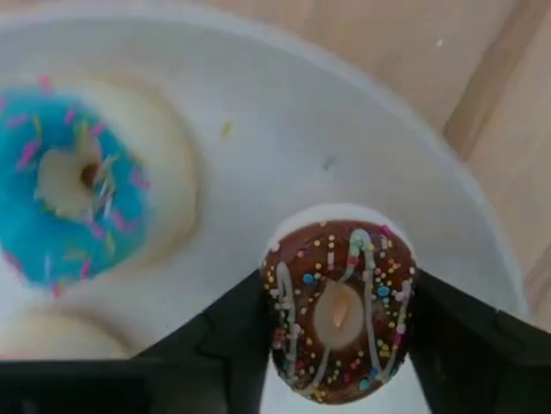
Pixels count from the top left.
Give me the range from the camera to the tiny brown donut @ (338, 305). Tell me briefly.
Looking through the camera, the tiny brown donut @ (338, 305) is about 3.3 inches away.
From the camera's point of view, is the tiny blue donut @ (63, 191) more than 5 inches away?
Nope.
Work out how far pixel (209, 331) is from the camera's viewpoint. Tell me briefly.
The distance between the lens and pixel (209, 331) is 2.7 inches.
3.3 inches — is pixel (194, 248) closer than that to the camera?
Nope.
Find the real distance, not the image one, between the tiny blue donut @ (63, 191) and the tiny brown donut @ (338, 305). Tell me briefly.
Going straight from the tiny blue donut @ (63, 191) to the tiny brown donut @ (338, 305) covers 2.8 inches.
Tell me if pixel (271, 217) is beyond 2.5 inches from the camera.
Yep.
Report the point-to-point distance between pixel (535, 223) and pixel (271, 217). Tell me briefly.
distance from pixel (535, 223) to pixel (271, 217) is roughly 3.2 inches
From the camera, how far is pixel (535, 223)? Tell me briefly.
The camera is separated from pixel (535, 223) by 4.2 inches.
